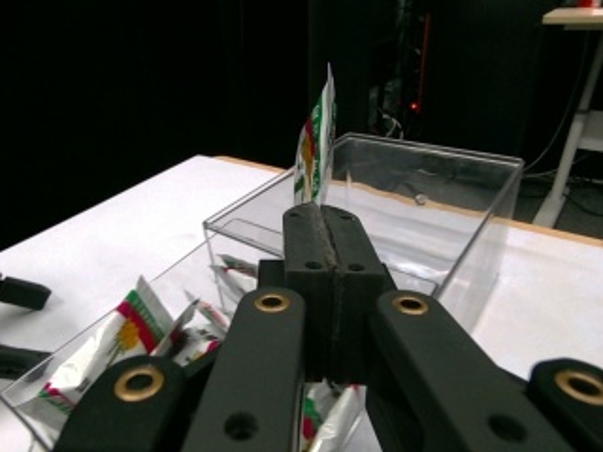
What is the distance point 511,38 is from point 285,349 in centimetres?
171.4

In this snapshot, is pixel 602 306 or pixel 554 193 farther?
pixel 554 193

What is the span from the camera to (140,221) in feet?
1.658

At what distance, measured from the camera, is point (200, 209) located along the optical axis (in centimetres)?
51.7

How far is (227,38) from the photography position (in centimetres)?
135.6

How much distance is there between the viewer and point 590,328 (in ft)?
1.037

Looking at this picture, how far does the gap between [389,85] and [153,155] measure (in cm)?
111.8

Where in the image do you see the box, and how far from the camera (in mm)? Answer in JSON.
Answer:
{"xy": [460, 187], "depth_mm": 347}

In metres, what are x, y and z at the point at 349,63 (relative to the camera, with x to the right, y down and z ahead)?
(0.175, -0.599, 1.511)

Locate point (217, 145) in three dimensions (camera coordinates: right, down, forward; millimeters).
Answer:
(-310, -295, 1498)

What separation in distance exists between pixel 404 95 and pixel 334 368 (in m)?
2.040

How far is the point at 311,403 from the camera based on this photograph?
6.34 inches

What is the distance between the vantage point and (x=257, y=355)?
60mm

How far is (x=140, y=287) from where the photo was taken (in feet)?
0.700

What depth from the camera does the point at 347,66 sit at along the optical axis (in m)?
1.518

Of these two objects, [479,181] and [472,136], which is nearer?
[479,181]

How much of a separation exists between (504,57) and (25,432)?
1714 millimetres

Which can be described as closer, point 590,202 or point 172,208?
point 172,208
